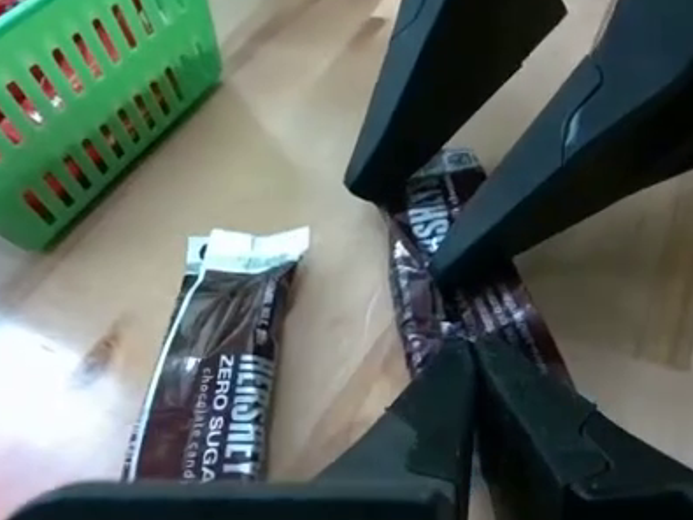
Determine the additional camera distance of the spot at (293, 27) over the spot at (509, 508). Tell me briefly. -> 14.2 centimetres, approximately.
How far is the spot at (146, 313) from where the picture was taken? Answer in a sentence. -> It's roughly 15.2 centimetres from the lens.
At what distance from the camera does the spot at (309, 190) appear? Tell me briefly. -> 16.4 centimetres.
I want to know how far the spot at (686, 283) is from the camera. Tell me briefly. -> 11.4 centimetres from the camera.
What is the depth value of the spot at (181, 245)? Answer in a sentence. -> I'd estimate 16.4 centimetres.
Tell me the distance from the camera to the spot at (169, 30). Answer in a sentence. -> It's 18.0 centimetres away.
